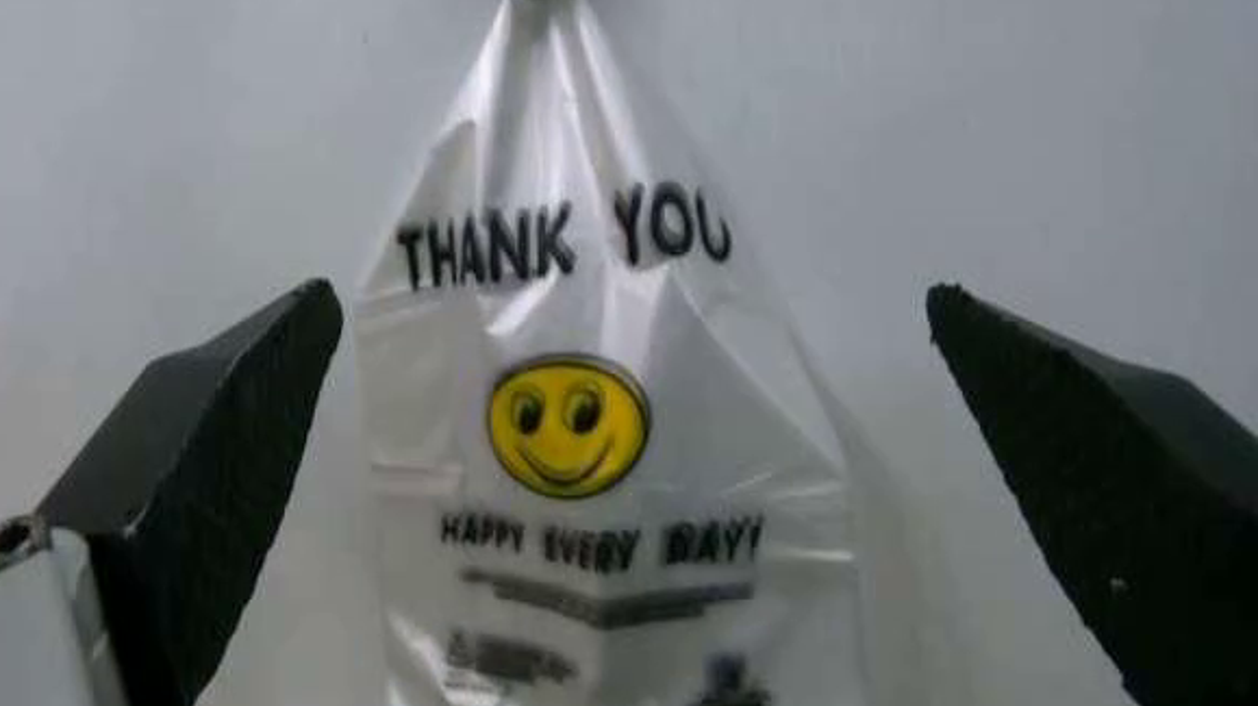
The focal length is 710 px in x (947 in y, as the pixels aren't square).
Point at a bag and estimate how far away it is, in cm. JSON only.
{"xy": [618, 559], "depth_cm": 40.5}
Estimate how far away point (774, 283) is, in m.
0.43
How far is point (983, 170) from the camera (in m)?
0.40
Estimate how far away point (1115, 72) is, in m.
0.38
